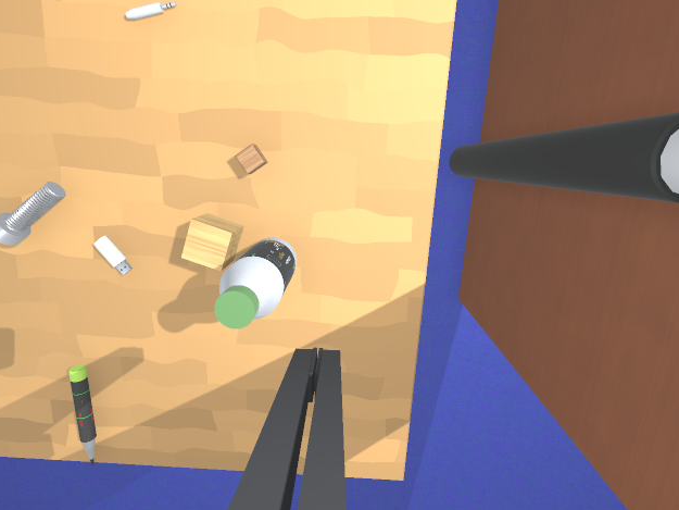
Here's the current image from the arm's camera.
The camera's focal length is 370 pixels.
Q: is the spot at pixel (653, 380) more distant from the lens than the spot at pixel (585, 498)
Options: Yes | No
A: No
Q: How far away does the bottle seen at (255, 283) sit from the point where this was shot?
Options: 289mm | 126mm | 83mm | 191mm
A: 289mm
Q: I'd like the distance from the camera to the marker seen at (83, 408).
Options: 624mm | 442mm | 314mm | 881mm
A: 442mm
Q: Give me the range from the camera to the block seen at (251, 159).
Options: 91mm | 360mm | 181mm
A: 360mm
